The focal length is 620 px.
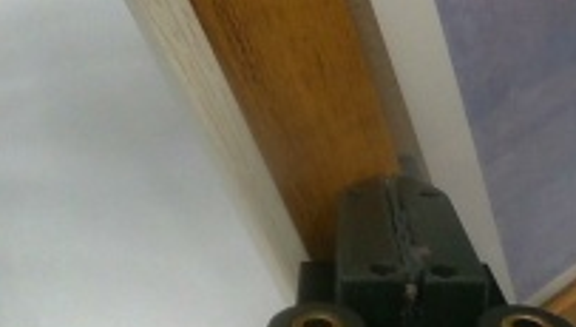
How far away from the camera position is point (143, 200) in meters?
0.221

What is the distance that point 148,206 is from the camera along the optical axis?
218 mm

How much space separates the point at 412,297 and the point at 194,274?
0.130 m

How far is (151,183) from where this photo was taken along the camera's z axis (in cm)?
22.5

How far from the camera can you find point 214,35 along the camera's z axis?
0.087 m

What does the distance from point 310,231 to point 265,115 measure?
0.022 meters

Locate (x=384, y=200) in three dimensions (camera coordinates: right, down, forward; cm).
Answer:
(1.6, 0.6, 9.8)

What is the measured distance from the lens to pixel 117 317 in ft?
0.633

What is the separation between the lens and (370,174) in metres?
0.107

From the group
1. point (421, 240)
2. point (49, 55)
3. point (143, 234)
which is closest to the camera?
point (421, 240)

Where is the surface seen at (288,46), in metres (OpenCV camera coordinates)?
(0.000, -0.017, 0.091)

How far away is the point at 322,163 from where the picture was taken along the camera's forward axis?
0.328 feet

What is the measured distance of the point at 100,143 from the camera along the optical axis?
0.242 meters

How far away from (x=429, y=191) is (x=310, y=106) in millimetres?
25

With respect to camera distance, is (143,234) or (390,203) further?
(143,234)

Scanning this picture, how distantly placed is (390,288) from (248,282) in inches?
4.72

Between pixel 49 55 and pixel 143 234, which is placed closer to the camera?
pixel 143 234

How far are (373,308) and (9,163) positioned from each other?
205 millimetres

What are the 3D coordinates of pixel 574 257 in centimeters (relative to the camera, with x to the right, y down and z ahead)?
(7.7, 2.5, 16.0)

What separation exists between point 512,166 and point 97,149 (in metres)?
0.163

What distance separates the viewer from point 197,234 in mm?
207

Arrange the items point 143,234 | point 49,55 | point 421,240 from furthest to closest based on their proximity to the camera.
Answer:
point 49,55
point 143,234
point 421,240
